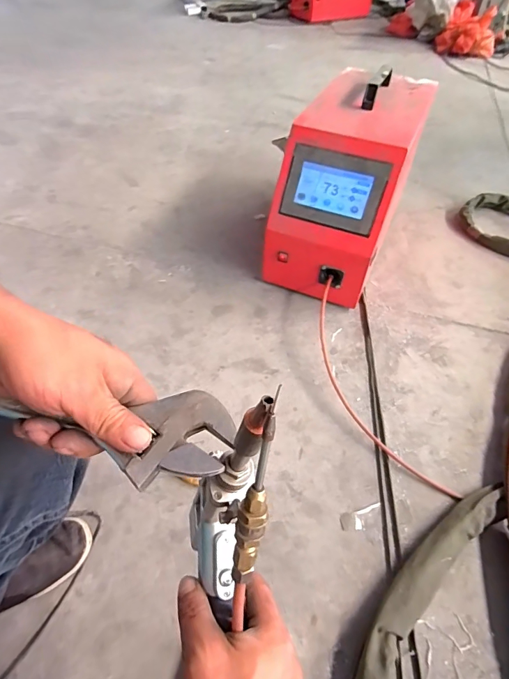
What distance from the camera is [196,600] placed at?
0.30 meters

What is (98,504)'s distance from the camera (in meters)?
0.69

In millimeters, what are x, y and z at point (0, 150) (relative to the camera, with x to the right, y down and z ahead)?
(-1064, -792, 1651)

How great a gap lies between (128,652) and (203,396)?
1.645ft

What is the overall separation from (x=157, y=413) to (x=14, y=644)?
53.8cm

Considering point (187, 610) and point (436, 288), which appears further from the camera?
point (436, 288)

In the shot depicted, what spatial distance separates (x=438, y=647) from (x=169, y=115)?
1.94 m

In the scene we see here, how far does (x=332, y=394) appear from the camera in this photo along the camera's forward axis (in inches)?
32.56

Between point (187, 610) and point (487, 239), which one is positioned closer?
point (187, 610)

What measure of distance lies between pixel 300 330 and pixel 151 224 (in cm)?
59.2

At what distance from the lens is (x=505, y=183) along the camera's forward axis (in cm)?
140.1

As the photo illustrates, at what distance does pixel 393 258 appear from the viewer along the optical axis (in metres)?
1.12

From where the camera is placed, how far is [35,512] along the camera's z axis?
14.56 inches

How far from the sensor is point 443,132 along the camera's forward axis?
1.66 metres

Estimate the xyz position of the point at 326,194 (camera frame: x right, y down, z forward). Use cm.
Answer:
(15.6, -31.3, 85.3)

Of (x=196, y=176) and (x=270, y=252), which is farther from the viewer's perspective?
(x=196, y=176)

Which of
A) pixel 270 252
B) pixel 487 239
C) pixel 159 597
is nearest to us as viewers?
pixel 159 597

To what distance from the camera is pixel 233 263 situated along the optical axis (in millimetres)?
1074

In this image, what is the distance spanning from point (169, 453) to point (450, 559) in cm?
58.1

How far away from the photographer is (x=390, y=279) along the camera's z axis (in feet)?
3.49

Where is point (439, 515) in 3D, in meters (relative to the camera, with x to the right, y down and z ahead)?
(0.320, 0.304, 0.681)

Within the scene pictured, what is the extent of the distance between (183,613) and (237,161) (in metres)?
1.43

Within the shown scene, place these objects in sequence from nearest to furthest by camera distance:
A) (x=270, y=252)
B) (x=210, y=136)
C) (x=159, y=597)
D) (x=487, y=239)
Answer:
(x=159, y=597) → (x=270, y=252) → (x=487, y=239) → (x=210, y=136)
